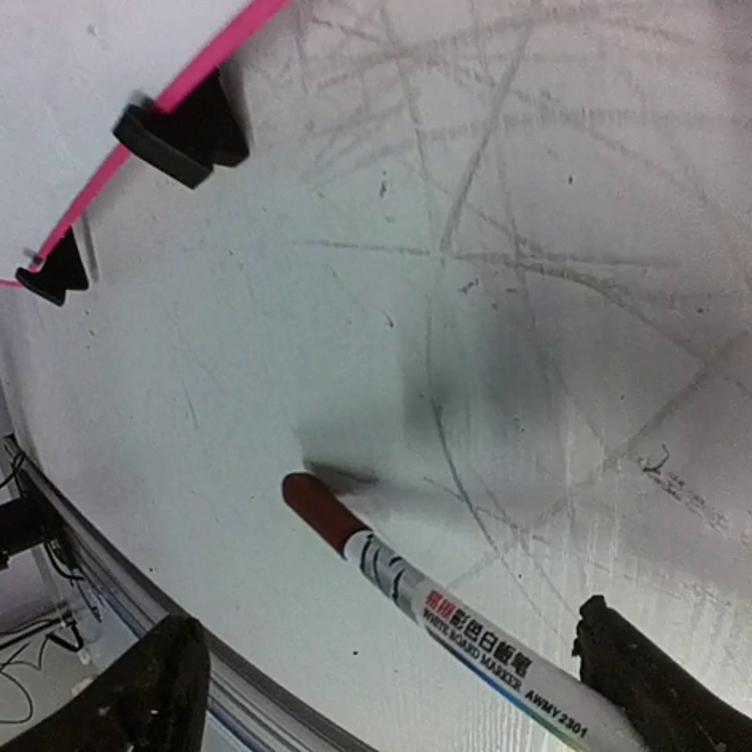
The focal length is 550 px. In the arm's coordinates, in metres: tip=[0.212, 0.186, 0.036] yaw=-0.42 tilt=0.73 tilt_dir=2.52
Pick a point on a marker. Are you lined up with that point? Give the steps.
Marker: pixel (446, 607)
Going straight down, the gripper lands at: (445, 606)
Gap right in the image ≈ -0.001 m
Gap up in the image ≈ -0.001 m
Image right, in the arm's axes = (cos(yaw), sin(yaw)) = (cos(-0.42), sin(-0.42)) = (0.913, -0.408)
Image up, in the arm's axes = (-sin(yaw), cos(yaw)) = (0.408, 0.913)
Move = gap right * image right + gap up * image up = -0.001 * (0.913, -0.408) + (-0.001) * (0.408, 0.913) = (-0.001, -0.001) m
Goal = tip + move = (0.212, 0.186) + (-0.001, -0.001) = (0.211, 0.185) m
Distance to move = sqrt((-0.001)^2 + (-0.001)^2) = 0.001 m
Lined up (within 0.02 m)? 0.001 < 0.02, so yes
